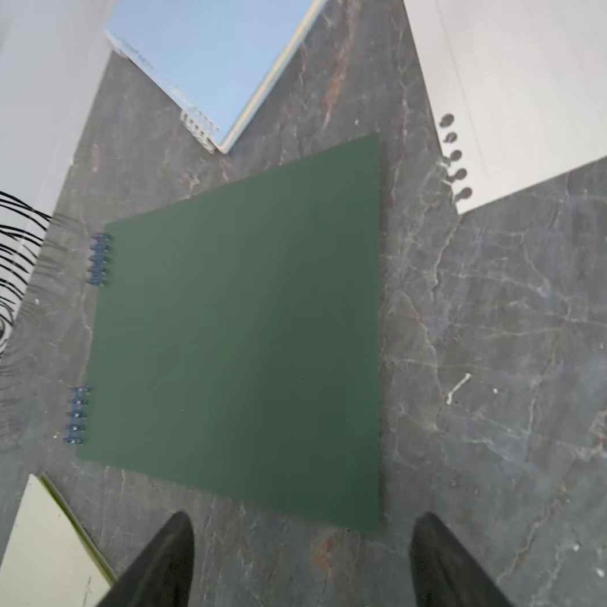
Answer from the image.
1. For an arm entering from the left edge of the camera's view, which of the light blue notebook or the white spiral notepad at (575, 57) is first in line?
the light blue notebook
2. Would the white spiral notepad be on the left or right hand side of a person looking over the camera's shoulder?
right
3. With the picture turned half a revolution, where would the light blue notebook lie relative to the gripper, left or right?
right
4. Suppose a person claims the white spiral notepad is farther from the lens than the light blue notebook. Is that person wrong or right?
wrong
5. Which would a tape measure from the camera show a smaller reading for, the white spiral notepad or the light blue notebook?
the white spiral notepad
